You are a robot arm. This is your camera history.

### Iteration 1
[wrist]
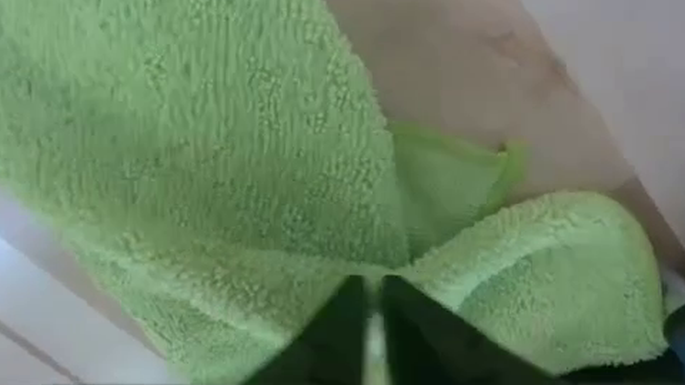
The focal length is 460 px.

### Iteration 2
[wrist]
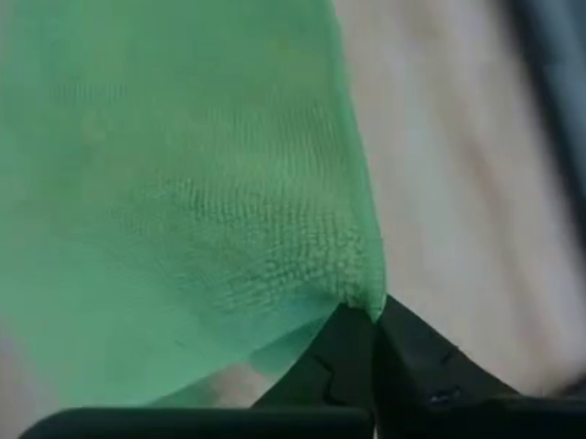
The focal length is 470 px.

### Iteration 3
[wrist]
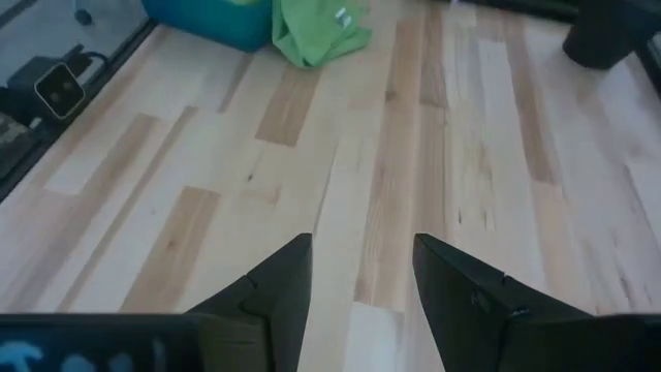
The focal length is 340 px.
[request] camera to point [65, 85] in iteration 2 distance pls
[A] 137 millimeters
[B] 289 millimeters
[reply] [B]
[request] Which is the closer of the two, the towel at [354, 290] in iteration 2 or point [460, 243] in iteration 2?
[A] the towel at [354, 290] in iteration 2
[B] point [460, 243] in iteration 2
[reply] [A]
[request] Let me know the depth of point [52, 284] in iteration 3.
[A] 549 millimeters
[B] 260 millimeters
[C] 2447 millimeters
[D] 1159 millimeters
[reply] [B]
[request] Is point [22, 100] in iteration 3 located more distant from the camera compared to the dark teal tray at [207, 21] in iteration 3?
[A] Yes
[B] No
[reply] [B]
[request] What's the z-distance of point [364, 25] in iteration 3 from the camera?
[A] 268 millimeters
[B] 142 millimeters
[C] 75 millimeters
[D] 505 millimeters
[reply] [D]
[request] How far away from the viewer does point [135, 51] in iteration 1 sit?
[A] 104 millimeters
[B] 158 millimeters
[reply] [A]
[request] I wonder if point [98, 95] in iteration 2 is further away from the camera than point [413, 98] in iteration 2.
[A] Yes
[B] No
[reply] [B]
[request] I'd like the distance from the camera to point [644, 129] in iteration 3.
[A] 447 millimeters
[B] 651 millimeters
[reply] [A]
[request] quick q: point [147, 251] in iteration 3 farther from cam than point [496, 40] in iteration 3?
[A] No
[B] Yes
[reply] [A]
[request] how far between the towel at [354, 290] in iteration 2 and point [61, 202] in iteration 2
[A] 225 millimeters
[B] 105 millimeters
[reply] [A]
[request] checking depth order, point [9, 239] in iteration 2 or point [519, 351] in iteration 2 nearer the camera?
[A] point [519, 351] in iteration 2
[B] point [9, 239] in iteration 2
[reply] [B]
